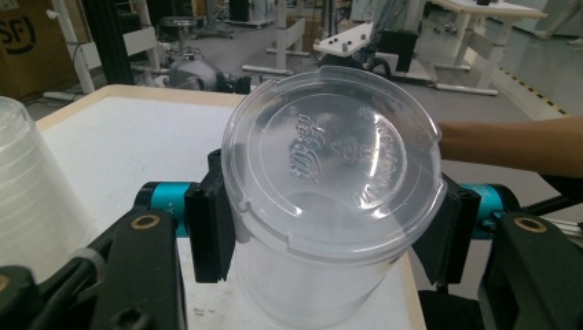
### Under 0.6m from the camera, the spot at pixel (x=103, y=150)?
yes

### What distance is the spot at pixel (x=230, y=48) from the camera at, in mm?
About 3354mm from the camera.

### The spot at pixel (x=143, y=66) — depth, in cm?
That's 257cm.

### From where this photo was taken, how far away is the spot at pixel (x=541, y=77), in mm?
The depth is 2769mm.

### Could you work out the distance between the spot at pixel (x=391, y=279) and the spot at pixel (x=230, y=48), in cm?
roughly 349cm

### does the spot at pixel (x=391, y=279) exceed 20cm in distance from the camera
yes

